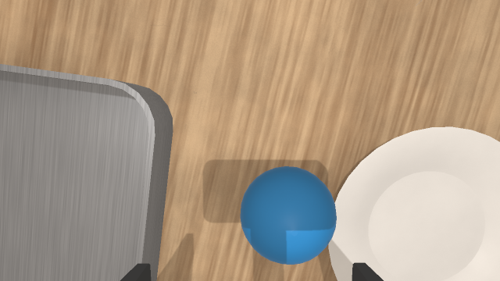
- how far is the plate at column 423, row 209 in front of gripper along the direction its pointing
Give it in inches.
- about 5.3 in
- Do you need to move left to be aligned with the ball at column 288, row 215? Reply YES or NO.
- NO
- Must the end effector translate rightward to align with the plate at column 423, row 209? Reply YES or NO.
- YES
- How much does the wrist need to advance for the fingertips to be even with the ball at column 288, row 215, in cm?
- about 6.7 cm
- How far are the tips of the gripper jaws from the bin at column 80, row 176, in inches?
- about 7.9 in
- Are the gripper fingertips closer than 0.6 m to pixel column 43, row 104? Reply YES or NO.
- YES
